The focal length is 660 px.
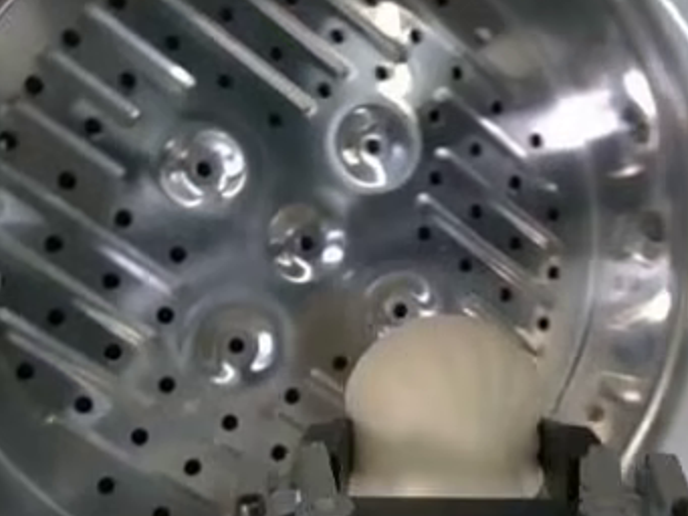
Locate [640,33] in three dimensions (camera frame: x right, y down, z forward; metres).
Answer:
(0.121, -0.092, 0.259)

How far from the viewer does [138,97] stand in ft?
0.89

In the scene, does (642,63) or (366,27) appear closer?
(642,63)

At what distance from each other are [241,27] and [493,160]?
122mm

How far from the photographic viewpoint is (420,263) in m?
0.29

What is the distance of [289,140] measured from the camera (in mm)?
284

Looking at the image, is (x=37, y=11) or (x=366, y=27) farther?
(x=366, y=27)

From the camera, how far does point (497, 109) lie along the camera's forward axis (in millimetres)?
298

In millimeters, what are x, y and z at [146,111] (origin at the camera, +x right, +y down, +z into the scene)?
(-77, -57, 272)

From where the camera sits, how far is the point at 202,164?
0.912 feet

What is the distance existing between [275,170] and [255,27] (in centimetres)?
6.0

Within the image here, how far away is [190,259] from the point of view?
0.28 meters

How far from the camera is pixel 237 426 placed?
0.930ft

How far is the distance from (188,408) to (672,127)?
22.9 centimetres

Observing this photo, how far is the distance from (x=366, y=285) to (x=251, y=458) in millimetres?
89

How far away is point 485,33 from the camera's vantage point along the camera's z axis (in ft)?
0.96

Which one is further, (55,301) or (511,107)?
(511,107)

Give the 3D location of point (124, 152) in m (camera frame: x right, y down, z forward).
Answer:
(-0.085, -0.041, 0.270)

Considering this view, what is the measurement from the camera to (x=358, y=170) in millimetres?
290

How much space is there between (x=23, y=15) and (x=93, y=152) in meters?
0.05

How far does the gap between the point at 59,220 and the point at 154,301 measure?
0.05 metres
